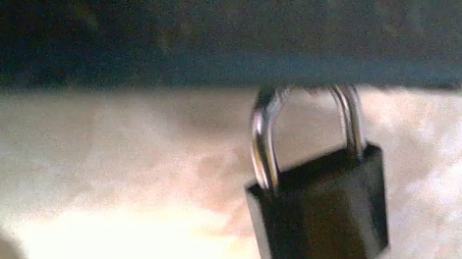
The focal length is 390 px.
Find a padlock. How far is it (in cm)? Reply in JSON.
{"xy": [318, 214], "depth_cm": 8.3}
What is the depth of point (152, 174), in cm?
11.3
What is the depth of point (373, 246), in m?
0.092
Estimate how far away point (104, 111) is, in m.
0.100
